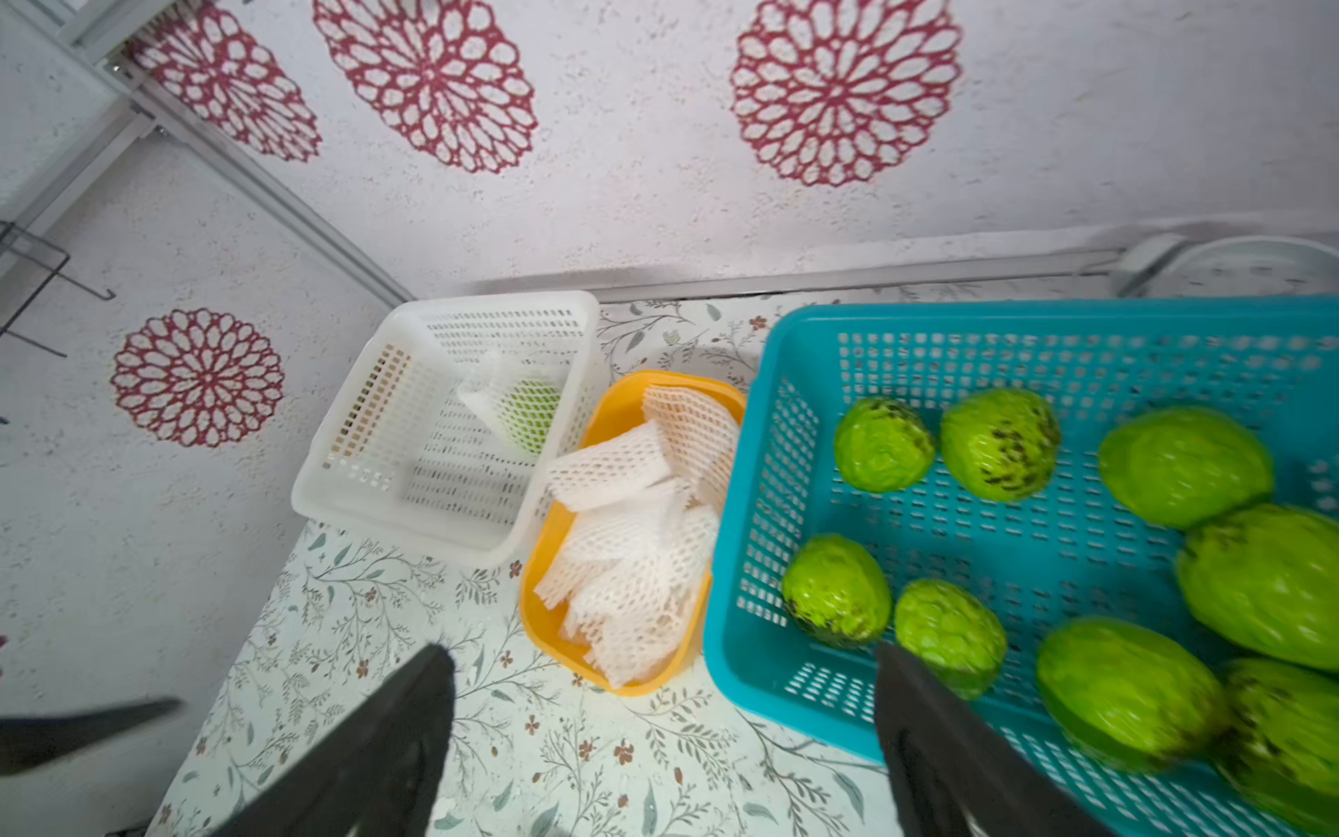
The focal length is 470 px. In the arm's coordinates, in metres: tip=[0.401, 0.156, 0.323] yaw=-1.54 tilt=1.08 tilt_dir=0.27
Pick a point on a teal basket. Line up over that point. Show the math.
Teal basket: pixel (1057, 556)
Spot straight below the gripper: (814, 711)
Offset right in the picture: about 0.162 m
Offset up in the picture: about 0.088 m
Picture right, in the arm's axes = (cos(yaw), sin(yaw)) = (cos(-1.54), sin(-1.54)) = (0.031, -1.000)
Picture up, in the arm's axes = (-sin(yaw), cos(yaw)) = (1.000, 0.031)
Move = offset right * picture right + offset up * picture up = 0.162 * (0.031, -1.000) + 0.088 * (1.000, 0.031) = (0.093, -0.159) m
Target = tip + move = (0.401, 0.156) + (0.093, -0.159) = (0.494, -0.003) m
Length of the move = sqrt(0.093^2 + (-0.159)^2) = 0.184 m
Lined up to begin with (within 0.02 m)? 0.184 >= 0.02, so no
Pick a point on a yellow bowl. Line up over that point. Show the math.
Yellow bowl: pixel (616, 416)
Spot straight below the gripper: (814, 711)
Offset right in the picture: about -0.167 m
Offset up in the picture: about 0.241 m
Picture right, in the arm's axes = (cos(yaw), sin(yaw)) = (cos(-1.54), sin(-1.54)) = (0.031, -1.000)
Picture up, in the arm's axes = (-sin(yaw), cos(yaw)) = (1.000, 0.031)
Move = offset right * picture right + offset up * picture up = -0.167 * (0.031, -1.000) + 0.241 * (1.000, 0.031) = (0.236, 0.174) m
Target = tip + move = (0.401, 0.156) + (0.236, 0.174) = (0.637, 0.330) m
Length of the move = sqrt(0.236^2 + 0.174^2) = 0.293 m
Lined up to begin with (within 0.02 m)? 0.293 >= 0.02, so no
